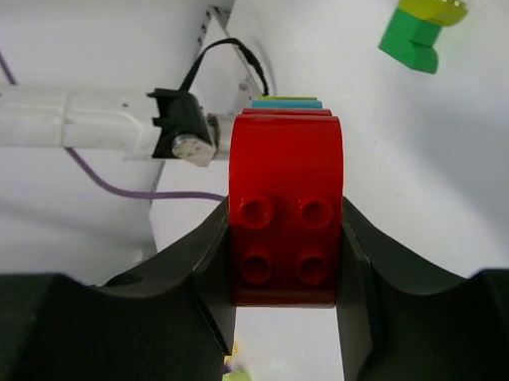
| required jaw opening for the red lego at column 287, row 164 | 31 mm |
| the green lego at column 423, row 32 camera range | 329 mm |
| object length the red lego at column 287, row 164 | 56 mm |
| the red lego at column 287, row 164 to the green lego at column 423, row 32 dist | 267 mm |
